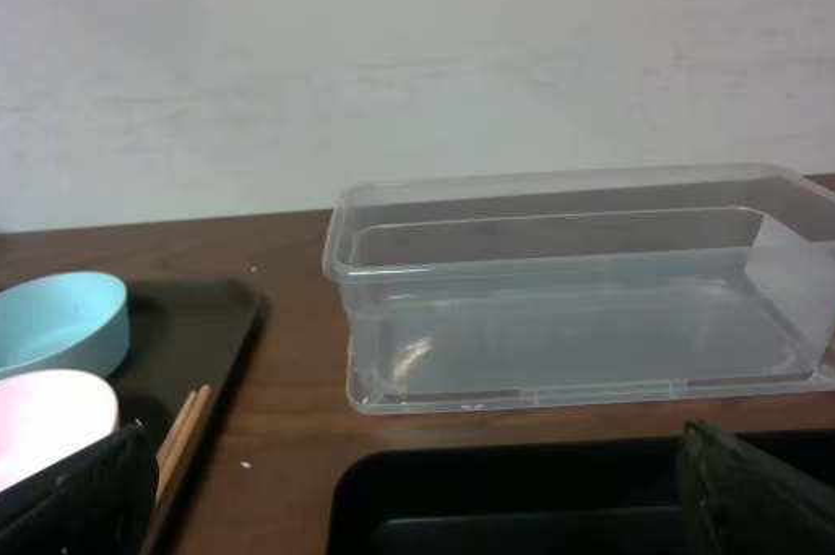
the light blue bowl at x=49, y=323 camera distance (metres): 0.412
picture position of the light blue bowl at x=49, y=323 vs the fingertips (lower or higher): higher
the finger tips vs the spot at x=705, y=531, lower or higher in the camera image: higher
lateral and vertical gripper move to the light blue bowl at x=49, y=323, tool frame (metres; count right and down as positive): [-0.282, 0.132]
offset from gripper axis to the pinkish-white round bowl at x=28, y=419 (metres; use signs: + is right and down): [-0.221, 0.131]
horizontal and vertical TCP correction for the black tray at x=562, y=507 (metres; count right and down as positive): [0.078, 0.141]
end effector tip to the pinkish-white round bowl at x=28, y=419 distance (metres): 0.308
